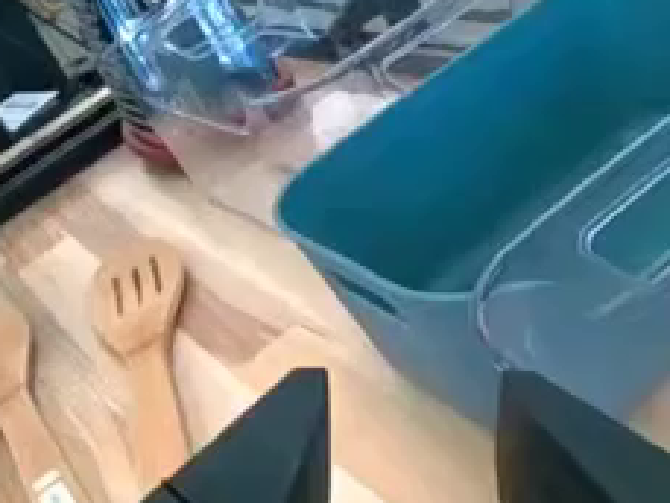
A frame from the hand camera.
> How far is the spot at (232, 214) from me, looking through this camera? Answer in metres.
0.572
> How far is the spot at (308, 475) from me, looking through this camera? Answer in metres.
0.082
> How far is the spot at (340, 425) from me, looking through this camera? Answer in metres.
0.376
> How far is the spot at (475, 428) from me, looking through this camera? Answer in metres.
0.343
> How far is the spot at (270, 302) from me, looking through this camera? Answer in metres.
0.472
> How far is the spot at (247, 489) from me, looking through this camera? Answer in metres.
0.073
